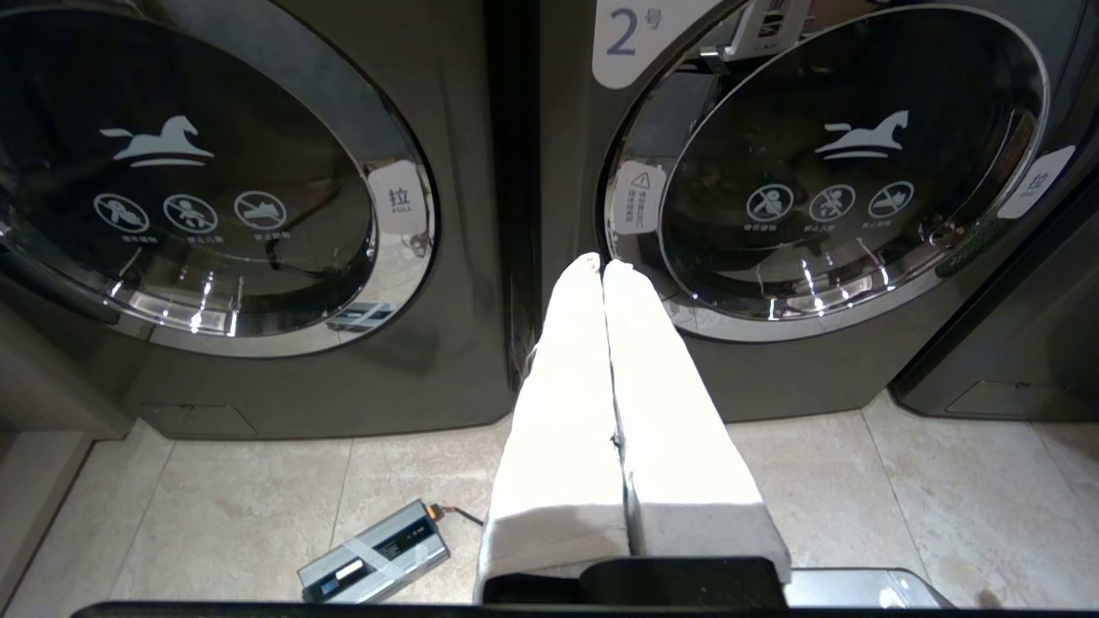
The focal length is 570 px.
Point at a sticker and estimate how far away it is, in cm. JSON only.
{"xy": [1047, 166], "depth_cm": 63.6}
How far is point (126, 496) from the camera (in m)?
0.987
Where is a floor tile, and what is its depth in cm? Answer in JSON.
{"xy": [1005, 537], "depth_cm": 97.1}
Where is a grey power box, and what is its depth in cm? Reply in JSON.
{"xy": [383, 559], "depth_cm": 88.2}
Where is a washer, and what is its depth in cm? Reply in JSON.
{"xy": [810, 155], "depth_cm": 61.1}
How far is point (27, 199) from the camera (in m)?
0.597
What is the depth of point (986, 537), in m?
0.970
